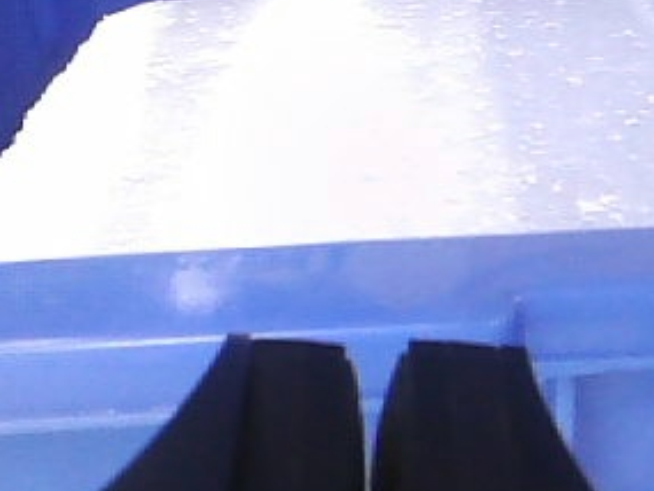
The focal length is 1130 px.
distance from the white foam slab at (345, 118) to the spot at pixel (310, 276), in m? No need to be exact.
0.25 m.
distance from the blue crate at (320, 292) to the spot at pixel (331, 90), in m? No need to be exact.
0.27 m.
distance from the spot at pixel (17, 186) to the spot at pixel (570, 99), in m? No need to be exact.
0.20 m.
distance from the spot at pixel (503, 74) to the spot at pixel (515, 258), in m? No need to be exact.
0.27 m.
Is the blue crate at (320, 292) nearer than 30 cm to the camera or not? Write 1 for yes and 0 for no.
1
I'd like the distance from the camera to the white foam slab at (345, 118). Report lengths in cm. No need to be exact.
41 cm.
